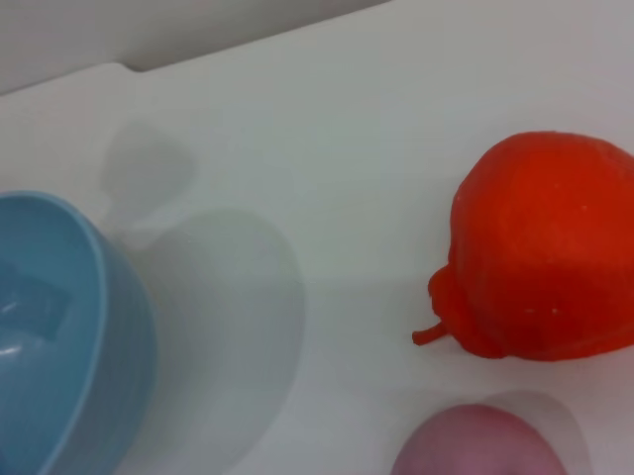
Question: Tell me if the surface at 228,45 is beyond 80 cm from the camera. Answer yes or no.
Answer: No.

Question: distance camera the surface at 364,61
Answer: 38.8 cm.

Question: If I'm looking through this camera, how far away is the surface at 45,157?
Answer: 50.2 cm.

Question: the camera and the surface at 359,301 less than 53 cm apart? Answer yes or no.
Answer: Yes.

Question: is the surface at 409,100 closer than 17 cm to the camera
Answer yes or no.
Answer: No.

